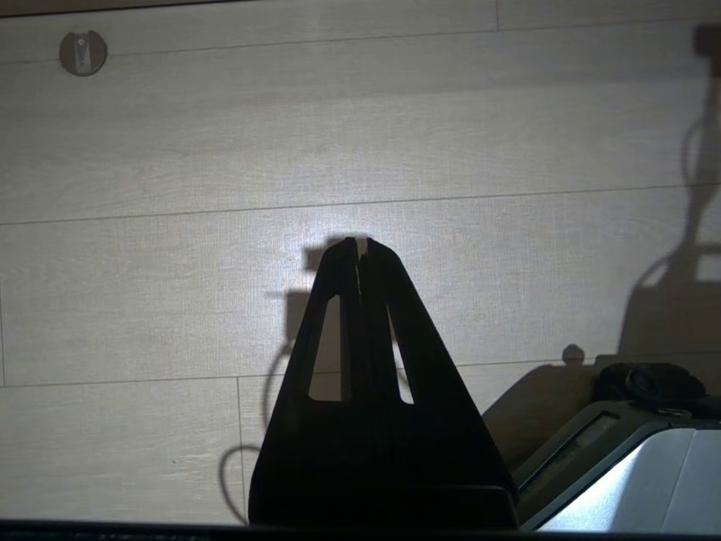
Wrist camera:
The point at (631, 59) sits 60.3 cm from the camera.
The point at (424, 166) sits 58.4 cm from the camera.
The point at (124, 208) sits 55.9 cm from the camera.
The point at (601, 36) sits 60.1 cm from the camera.
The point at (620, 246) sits 59.8 cm from the camera.
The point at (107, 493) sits 55.0 cm from the camera.
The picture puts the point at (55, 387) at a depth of 54.9 cm.
